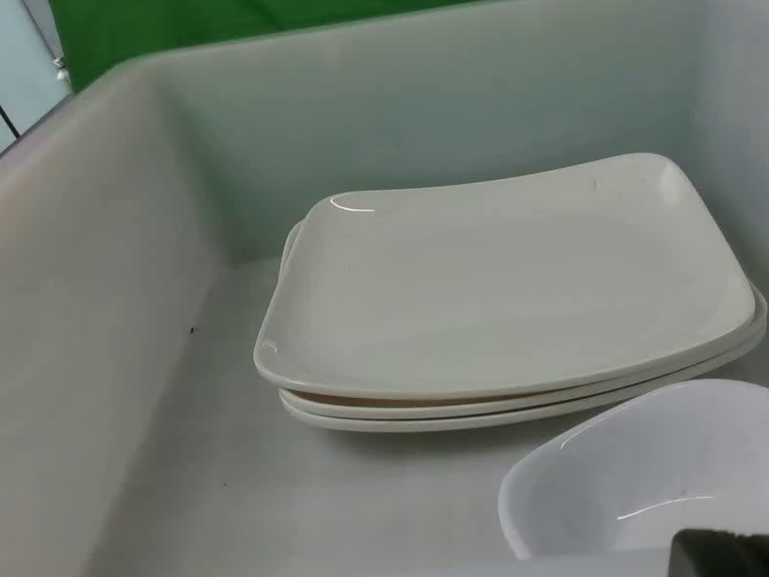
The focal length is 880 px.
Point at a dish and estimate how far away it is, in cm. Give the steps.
Position in the image: (439, 277)
Endpoints: (265, 317), (731, 253)
Size in pixels = √((731 - 265)² + (317 - 253)²) = 470 px
Real size ≈ 22.9 cm
Depth = focal length × real size / size in pixels = 880 × 22.9 / 470 = 42.9 cm
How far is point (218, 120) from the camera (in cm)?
56.9
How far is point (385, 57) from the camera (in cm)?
55.2
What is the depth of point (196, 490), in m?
0.402
